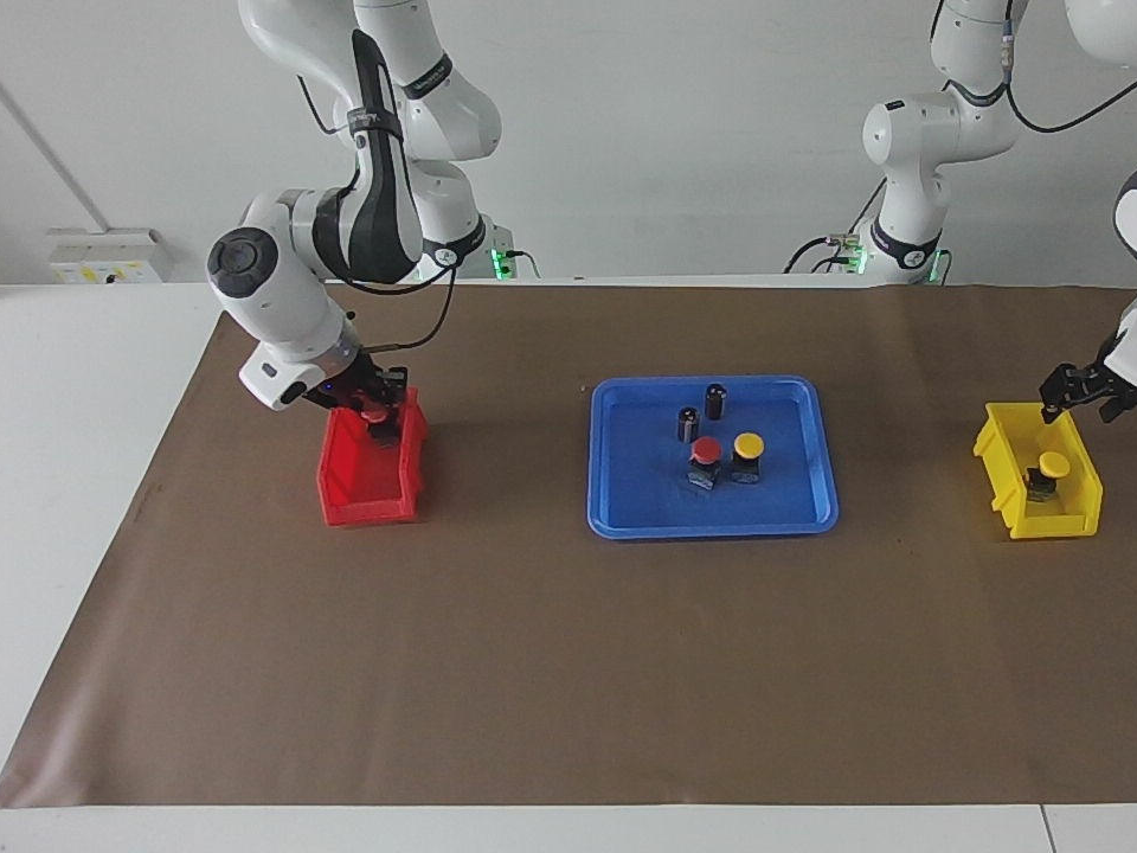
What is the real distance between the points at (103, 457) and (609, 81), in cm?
118.8
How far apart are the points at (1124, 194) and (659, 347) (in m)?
0.657
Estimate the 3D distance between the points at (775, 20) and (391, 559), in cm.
128.6
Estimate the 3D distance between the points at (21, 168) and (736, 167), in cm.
167.2
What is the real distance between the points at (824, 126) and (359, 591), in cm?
141.2
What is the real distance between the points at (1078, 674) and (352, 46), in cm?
107.1
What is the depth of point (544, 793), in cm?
78.7
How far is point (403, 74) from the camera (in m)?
1.019
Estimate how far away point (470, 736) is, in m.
0.821
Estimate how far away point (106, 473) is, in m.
1.009
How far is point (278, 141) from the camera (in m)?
1.681
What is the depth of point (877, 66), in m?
1.593
